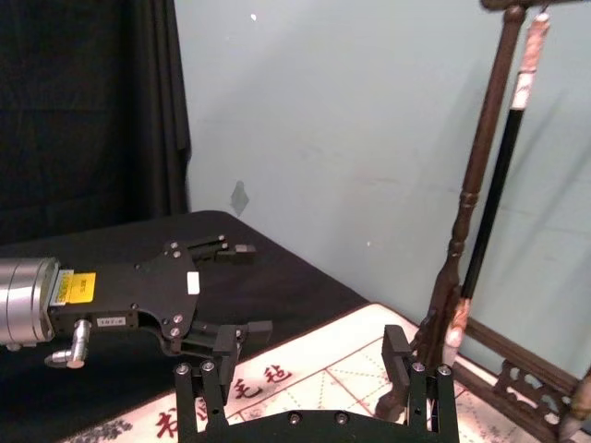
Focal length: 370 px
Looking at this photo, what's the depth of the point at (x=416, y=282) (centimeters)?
Approximately 43.9cm.
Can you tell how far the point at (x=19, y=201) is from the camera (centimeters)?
Depth: 72.0cm.
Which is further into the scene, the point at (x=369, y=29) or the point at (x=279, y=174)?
Farther: the point at (x=279, y=174)
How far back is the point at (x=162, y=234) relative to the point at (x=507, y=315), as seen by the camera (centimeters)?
The point at (x=162, y=234) is 28.8cm farther back.
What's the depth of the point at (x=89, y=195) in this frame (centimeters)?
The point at (x=89, y=195) sits about 79.6cm away.
